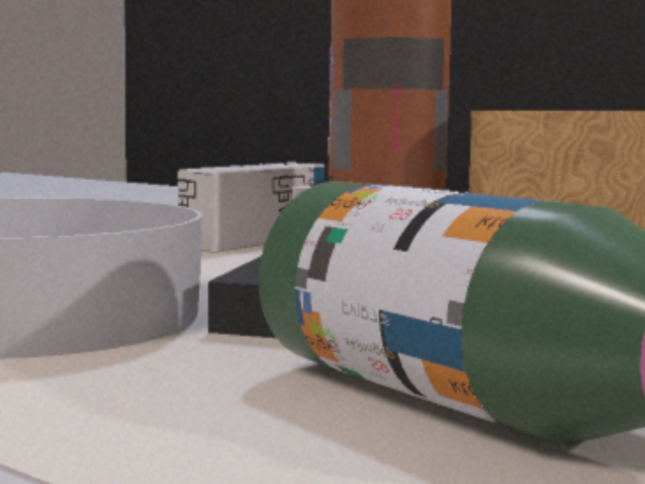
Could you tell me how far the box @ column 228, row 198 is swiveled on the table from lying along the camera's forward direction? 36°
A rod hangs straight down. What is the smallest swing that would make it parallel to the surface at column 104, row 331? 4°
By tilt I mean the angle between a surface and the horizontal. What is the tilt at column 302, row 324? 68°
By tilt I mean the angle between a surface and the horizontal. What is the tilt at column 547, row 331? 84°
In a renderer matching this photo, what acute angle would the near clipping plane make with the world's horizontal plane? 82°
